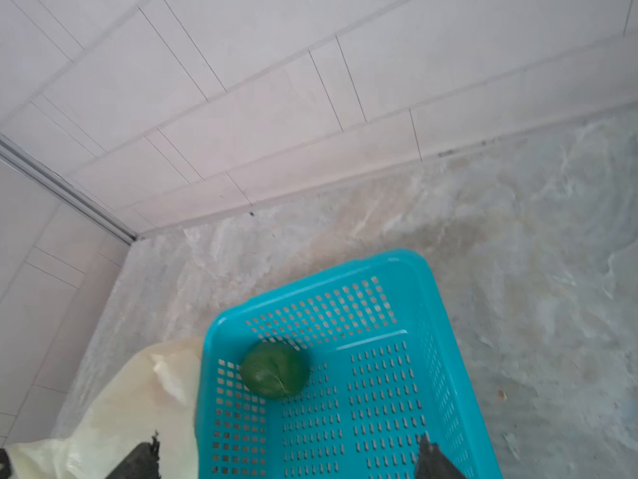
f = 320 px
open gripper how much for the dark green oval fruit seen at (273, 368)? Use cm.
Around 7.6 cm.

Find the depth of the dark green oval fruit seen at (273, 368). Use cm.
Around 37.0 cm.

